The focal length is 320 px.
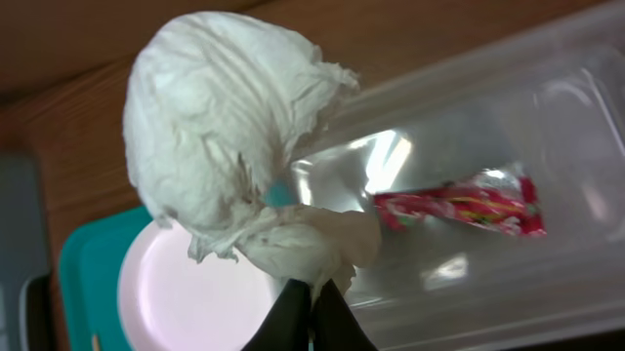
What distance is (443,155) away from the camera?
307 millimetres

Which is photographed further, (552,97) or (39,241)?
(39,241)

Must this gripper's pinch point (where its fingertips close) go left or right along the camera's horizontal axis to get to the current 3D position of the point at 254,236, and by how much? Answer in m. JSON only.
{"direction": "left", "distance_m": 0.017}

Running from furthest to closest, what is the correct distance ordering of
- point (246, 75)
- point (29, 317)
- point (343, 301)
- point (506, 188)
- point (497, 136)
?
point (29, 317) → point (497, 136) → point (506, 188) → point (246, 75) → point (343, 301)

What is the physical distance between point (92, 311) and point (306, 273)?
0.410 meters

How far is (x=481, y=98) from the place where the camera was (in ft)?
0.985

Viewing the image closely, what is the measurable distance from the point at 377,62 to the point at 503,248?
0.718ft

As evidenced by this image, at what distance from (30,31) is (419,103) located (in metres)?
0.397

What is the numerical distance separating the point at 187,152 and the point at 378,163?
0.248 m

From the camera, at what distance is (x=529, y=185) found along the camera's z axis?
271mm

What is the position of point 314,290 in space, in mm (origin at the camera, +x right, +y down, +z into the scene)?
(1, 32, 88)

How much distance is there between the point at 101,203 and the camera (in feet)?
1.288

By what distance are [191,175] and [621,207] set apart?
35.2cm

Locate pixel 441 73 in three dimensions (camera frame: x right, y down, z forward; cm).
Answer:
(13.4, -10.2, 32.0)

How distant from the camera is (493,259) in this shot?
29.0 centimetres

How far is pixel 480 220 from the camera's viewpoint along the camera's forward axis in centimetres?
26.0

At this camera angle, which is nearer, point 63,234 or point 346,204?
point 346,204

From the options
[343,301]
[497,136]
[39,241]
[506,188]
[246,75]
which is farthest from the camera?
[39,241]

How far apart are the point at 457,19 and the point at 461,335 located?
1.018ft

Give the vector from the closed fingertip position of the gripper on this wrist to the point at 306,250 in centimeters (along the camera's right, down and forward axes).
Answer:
(-0.1, -1.2, 0.1)

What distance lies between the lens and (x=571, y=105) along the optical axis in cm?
28.5

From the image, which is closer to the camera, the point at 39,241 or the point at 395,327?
the point at 395,327

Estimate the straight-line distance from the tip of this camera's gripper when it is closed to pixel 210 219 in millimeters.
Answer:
37

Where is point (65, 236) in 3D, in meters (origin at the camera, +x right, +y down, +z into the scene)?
(-0.311, 0.080, 0.400)

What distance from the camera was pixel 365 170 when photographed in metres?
0.321

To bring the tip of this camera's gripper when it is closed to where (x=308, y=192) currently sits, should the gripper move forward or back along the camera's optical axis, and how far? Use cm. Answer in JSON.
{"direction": "forward", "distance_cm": 23.6}

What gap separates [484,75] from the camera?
30.6 cm
